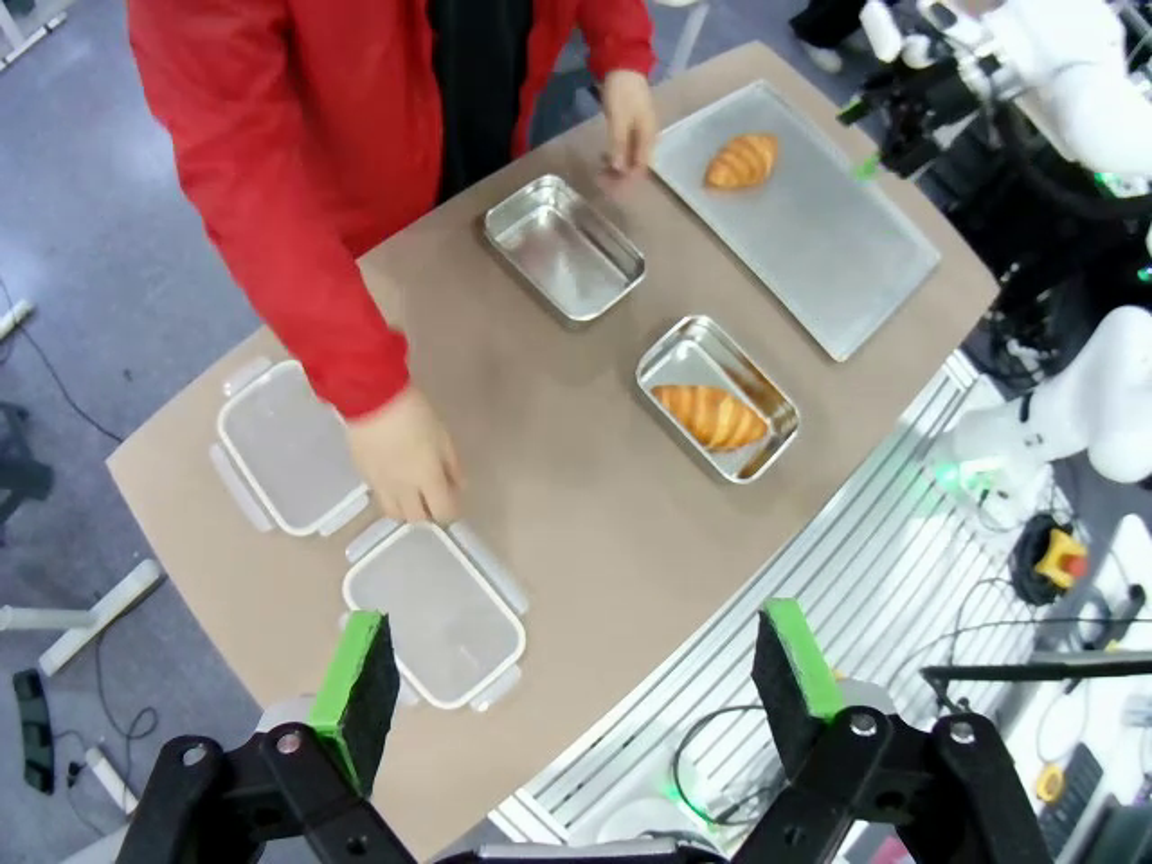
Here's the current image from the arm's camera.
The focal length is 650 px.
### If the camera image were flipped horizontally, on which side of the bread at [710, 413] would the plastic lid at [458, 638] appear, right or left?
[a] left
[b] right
[b]

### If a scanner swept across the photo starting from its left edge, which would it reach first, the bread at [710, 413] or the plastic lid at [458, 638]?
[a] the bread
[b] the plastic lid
[b]

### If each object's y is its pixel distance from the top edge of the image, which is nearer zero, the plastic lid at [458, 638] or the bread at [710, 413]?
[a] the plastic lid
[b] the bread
[b]

